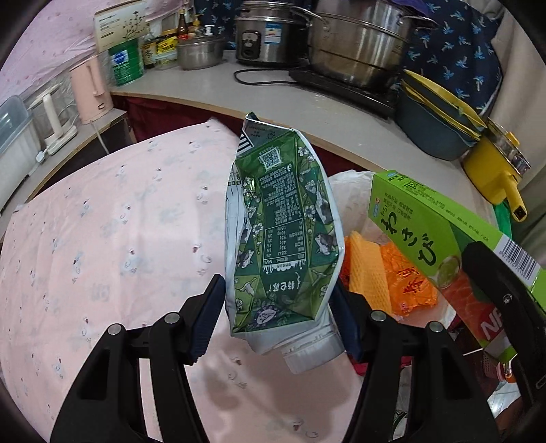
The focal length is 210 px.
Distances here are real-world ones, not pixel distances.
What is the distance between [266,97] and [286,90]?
0.079m

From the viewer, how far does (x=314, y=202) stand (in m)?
0.104

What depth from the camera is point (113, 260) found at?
0.203m

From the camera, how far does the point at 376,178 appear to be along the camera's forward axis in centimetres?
14.9

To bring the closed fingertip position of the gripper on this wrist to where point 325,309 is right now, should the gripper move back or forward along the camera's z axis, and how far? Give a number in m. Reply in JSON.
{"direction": "back", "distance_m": 0.044}

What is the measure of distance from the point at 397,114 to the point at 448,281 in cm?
46.9

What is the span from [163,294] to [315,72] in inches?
22.64

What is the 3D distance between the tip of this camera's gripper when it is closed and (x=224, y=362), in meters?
0.109

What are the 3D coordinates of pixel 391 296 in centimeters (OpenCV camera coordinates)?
(16.7, 10.8, 25.0)

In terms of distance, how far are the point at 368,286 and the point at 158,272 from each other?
0.259 m

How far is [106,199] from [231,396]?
12.65 inches

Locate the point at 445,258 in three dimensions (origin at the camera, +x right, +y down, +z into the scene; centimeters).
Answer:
(10.4, 2.2, 9.4)

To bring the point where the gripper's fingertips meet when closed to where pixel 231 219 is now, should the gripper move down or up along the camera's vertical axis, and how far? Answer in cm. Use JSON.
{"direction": "up", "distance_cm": 3.6}

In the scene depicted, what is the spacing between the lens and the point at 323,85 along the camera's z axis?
0.423m

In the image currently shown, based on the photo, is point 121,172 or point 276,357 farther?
point 121,172

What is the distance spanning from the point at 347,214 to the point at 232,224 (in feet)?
0.870

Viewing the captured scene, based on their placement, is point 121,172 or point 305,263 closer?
point 305,263

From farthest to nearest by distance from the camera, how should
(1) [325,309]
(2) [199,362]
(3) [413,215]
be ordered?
(2) [199,362]
(3) [413,215]
(1) [325,309]

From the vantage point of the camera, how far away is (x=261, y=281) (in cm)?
10.5

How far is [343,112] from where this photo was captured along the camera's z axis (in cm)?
39.4

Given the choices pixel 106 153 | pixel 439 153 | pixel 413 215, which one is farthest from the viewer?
pixel 106 153

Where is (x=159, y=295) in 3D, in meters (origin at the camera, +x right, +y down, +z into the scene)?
(-0.121, 0.079, 0.188)

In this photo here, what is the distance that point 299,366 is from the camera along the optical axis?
0.291ft

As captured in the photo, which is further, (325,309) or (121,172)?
(121,172)

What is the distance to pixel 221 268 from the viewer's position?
8.34 inches

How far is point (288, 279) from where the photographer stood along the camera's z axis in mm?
97

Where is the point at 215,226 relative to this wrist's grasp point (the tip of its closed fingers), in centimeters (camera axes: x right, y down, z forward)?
(-6.8, -2.8, 11.0)
